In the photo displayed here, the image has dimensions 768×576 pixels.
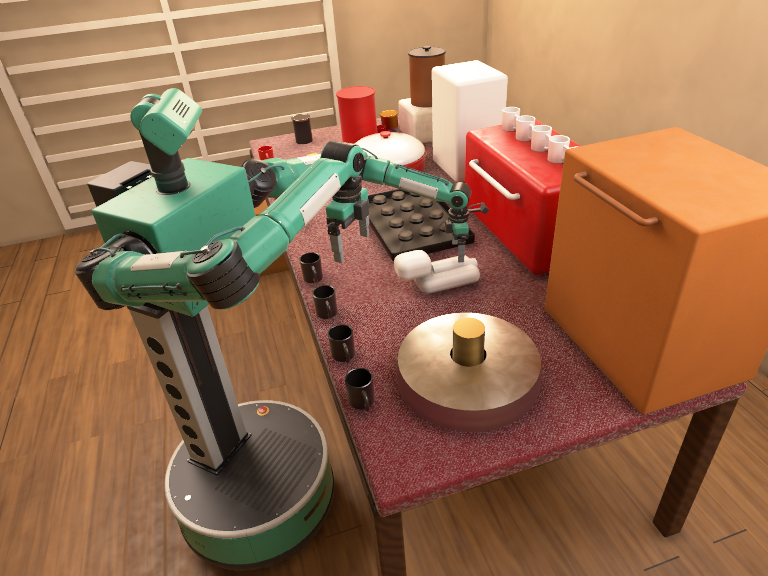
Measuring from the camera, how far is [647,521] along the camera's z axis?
2.00 metres

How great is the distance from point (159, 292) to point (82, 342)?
7.693 feet

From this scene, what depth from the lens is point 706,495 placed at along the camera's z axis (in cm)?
206.8

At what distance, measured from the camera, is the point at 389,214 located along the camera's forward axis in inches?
90.76

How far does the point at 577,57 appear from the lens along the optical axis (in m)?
3.26

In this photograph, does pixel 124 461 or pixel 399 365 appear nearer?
pixel 399 365

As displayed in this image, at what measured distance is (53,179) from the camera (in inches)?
148.95

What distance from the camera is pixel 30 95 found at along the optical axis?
3.52m

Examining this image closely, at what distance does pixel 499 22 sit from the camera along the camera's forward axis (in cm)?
399.7

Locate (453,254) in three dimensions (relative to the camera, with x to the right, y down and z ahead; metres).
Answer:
(0.263, -0.127, 2.120)

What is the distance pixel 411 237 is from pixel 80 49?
2705 millimetres

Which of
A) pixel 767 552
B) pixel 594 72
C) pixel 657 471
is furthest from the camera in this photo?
pixel 594 72

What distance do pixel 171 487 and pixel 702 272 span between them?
174.3 centimetres

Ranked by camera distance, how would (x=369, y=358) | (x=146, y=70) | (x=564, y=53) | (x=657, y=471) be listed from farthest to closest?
1. (x=146, y=70)
2. (x=564, y=53)
3. (x=657, y=471)
4. (x=369, y=358)

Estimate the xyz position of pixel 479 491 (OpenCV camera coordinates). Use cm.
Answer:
(36.5, 77.7, 214.3)

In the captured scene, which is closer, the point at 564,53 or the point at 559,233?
the point at 559,233

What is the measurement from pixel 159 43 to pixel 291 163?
8.381 feet

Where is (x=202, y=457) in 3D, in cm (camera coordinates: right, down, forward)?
(-63.0, 58.9, 194.9)

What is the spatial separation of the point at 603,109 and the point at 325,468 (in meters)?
2.48

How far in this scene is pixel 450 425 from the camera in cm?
143.9

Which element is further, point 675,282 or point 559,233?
point 559,233

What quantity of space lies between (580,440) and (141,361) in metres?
2.27

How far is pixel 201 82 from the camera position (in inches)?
148.81
